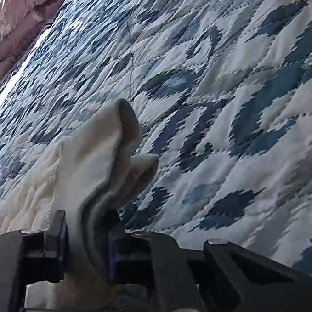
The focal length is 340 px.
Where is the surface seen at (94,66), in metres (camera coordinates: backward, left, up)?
(-0.438, 0.080, 0.118)

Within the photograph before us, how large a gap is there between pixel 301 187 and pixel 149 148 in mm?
126

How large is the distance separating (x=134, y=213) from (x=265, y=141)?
94 mm

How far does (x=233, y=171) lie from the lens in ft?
0.578

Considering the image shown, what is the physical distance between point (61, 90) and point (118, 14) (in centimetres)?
14.4

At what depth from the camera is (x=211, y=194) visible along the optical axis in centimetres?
17.9

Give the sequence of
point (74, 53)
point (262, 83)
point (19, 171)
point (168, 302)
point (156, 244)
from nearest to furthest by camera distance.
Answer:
1. point (168, 302)
2. point (156, 244)
3. point (262, 83)
4. point (19, 171)
5. point (74, 53)

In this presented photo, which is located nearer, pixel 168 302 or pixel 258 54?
pixel 168 302

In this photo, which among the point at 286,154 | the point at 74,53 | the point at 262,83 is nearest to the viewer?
the point at 286,154

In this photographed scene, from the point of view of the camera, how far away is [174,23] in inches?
13.06

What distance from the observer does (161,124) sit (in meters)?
0.249

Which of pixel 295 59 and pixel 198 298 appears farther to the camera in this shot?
pixel 295 59

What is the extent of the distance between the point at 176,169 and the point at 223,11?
15.1 cm

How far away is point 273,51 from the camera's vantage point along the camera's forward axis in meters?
0.201

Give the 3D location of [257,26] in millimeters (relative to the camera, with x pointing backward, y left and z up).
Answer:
(-223, -75, 89)

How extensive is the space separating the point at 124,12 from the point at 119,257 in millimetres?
441

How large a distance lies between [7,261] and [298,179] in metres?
0.121

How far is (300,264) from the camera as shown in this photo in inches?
4.77

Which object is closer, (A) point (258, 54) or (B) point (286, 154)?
(B) point (286, 154)

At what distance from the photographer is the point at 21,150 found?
468mm

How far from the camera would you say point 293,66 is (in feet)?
0.598

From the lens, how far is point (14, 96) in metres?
0.806

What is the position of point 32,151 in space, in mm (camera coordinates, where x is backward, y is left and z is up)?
(-434, 163, 5)
